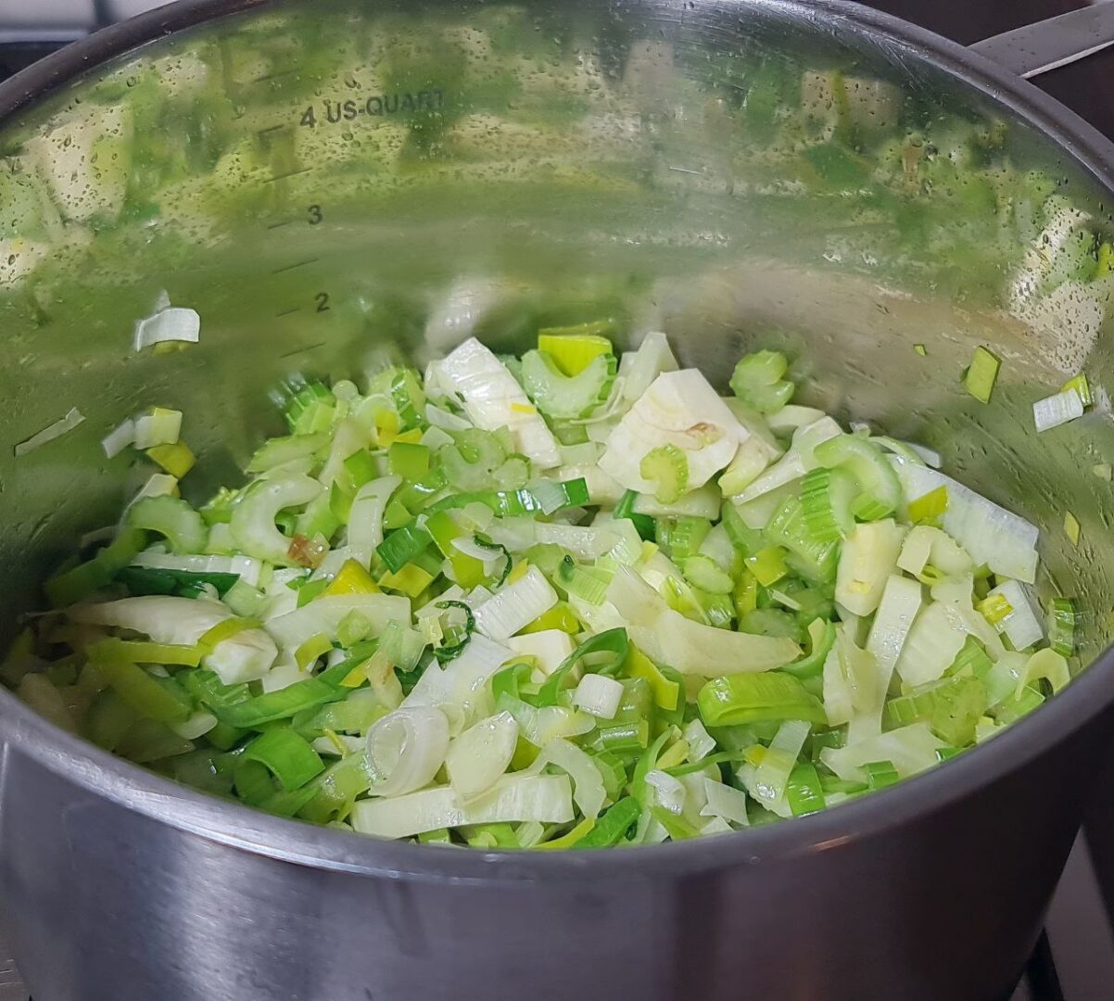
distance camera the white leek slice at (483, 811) The white leek slice at (483, 811) sits about 34 cm away.
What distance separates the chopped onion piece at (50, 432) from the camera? About 38 cm.
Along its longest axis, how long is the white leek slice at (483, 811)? Roughly 4 cm at its longest.
